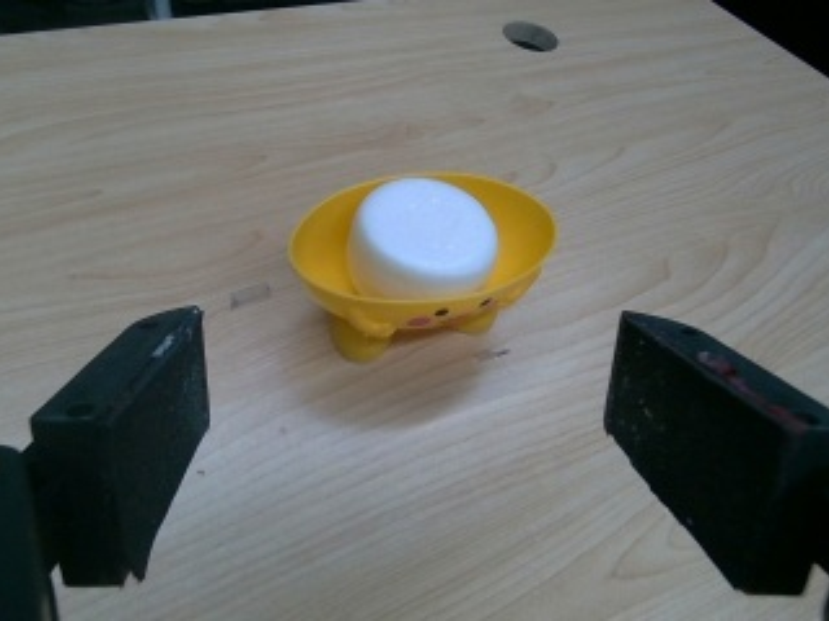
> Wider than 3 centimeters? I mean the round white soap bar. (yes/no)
Yes.
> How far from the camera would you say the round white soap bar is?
Looking through the camera, the round white soap bar is about 23.7 centimeters away.
